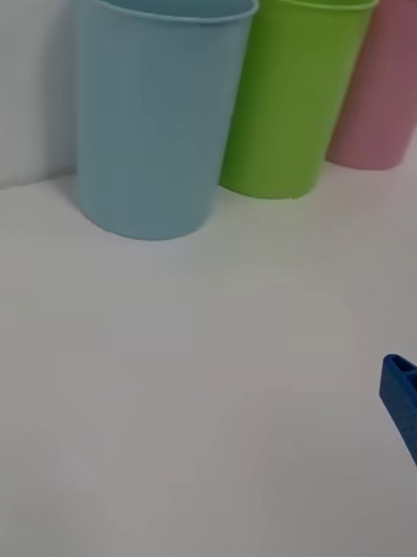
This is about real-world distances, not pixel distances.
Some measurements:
Going straight from the spot at [364, 62] to the spot at [334, 114] covers 90 millimeters.
Going straight from the spot at [264, 517] to the spot at [307, 333] covers 168 millimeters.
Going straight from the spot at [293, 124] to the spot at [370, 260] covers 162 millimeters.
The range from the camera to the spot at [307, 333] is 487 millimeters.
Along the camera's viewing axis, the spot at [370, 260] is 581 millimeters out.
The estimated depth of the spot at [264, 517] from the camera is 360 millimeters.
By my estimate, the spot at [334, 114] is 615 millimeters from the camera.
